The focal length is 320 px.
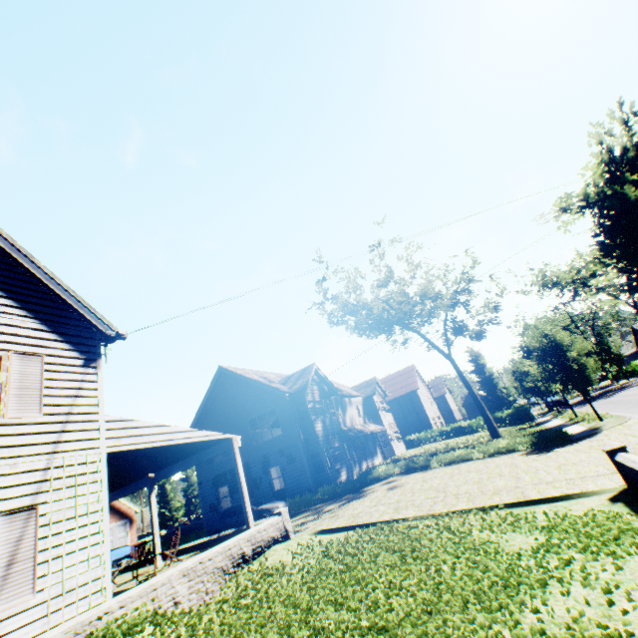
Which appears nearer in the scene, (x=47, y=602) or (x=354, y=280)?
(x=47, y=602)

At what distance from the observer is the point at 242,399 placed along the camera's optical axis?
2523 cm

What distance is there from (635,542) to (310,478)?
708 inches

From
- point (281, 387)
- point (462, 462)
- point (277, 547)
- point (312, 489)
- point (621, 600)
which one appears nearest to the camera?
point (621, 600)

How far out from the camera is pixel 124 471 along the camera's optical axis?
11.5 metres

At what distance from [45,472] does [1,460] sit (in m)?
0.85

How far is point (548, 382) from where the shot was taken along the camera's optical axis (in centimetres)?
2039

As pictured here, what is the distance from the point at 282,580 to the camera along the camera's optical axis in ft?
27.3

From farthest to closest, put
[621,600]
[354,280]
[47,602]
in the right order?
[354,280] → [47,602] → [621,600]

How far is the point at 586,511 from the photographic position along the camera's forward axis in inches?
290

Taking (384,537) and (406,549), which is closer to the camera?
(406,549)

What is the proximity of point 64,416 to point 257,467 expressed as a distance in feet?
57.4

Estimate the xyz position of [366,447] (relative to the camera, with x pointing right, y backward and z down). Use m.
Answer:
(4.59, -30.91, 12.41)

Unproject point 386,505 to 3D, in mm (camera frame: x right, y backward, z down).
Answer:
(2650, -12562, 7361)

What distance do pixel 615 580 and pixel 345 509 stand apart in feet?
34.5

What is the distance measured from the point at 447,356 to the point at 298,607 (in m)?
26.1

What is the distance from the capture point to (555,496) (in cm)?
901

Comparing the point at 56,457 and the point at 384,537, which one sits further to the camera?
the point at 384,537

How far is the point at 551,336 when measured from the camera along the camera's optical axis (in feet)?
66.5

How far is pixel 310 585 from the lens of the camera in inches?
295

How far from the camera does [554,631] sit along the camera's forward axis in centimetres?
423

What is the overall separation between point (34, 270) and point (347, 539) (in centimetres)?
1183

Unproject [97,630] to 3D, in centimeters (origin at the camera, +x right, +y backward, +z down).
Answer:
(-448, -645, 629)
